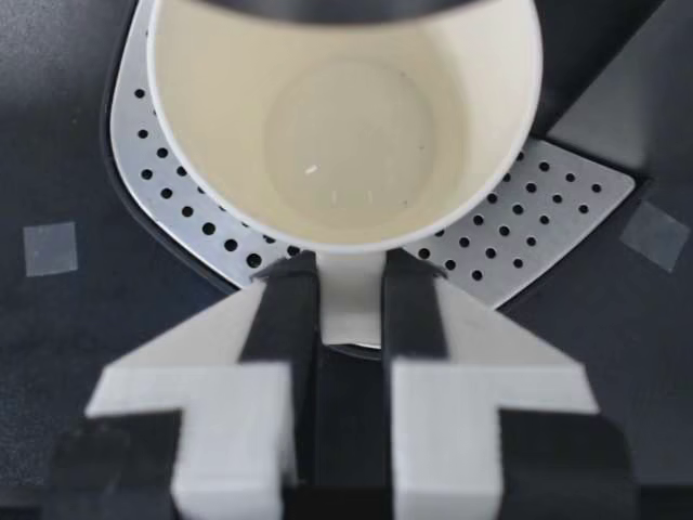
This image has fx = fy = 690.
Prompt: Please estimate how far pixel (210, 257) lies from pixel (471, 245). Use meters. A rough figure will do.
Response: 0.08

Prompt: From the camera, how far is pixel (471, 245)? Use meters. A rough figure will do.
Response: 0.23

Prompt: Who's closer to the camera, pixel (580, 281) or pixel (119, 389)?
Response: pixel (119, 389)

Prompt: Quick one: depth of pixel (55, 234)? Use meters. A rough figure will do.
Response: 0.26

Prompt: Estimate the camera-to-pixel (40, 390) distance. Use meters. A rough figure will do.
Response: 0.25

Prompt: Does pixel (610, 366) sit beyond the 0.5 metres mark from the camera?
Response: No.

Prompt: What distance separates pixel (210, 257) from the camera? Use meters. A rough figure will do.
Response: 0.22

